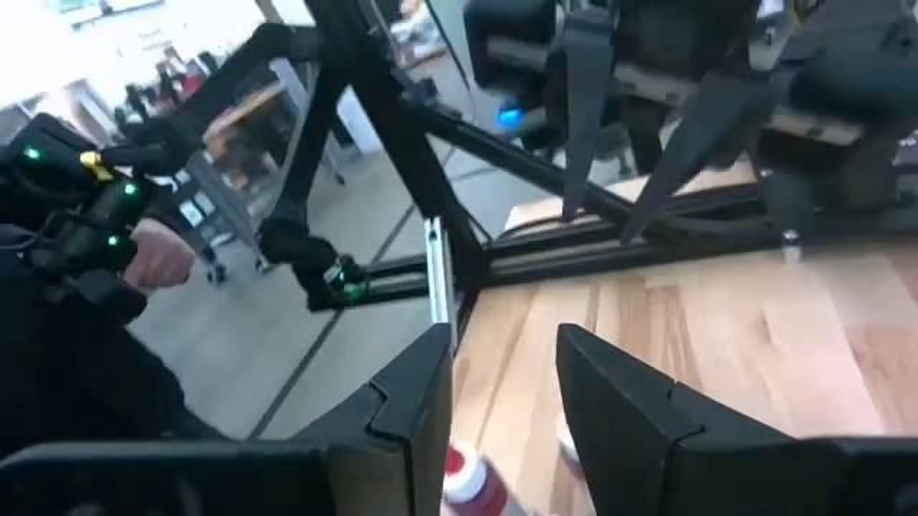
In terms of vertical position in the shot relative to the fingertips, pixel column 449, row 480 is further down.
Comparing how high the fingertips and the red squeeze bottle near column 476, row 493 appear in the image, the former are higher.
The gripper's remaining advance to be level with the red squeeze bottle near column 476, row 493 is 10 cm.
